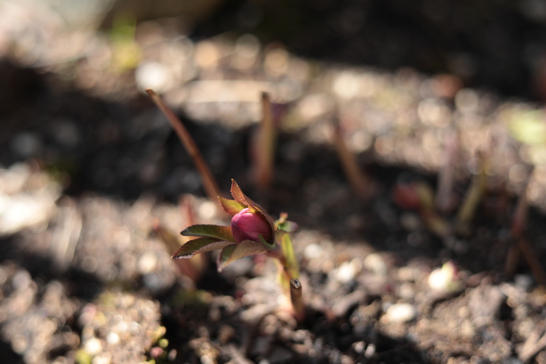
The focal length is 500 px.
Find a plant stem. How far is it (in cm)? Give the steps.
Pixel: (189, 148)
Opposite edges: (152, 89), (219, 204)
Apparent size = √((219 - 152)² + (204 - 89)²) = 133 px
True size ≈ 5.8 cm
Depth = focal length × true size / apparent size = 500 × 5.8 / 133 = 21.8 cm
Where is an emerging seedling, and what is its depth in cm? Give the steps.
Pixel: (247, 238)
Opposite edges: (189, 226), (297, 260)
Apparent size = √((297 - 189)² + (260 - 226)²) = 113 px
True size ≈ 4.0 cm
Depth = focal length × true size / apparent size = 500 × 4.0 / 113 = 17.7 cm
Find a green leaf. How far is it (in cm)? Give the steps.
Pixel: (200, 247)
Opposite edges: (173, 254), (232, 242)
Apparent size = √((232 - 173)² + (254 - 242)²) = 60 px
True size ≈ 2.1 cm
Depth = focal length × true size / apparent size = 500 × 2.1 / 60 = 17.5 cm
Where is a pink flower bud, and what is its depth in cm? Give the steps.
Pixel: (250, 226)
Opposite edges: (231, 222), (272, 231)
Apparent size = √((272 - 231)² + (231 - 222)²) = 42 px
True size ≈ 1.5 cm
Depth = focal length × true size / apparent size = 500 × 1.5 / 42 = 17.9 cm
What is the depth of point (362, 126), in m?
0.315
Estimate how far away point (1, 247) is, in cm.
28.1
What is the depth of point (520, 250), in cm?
24.0
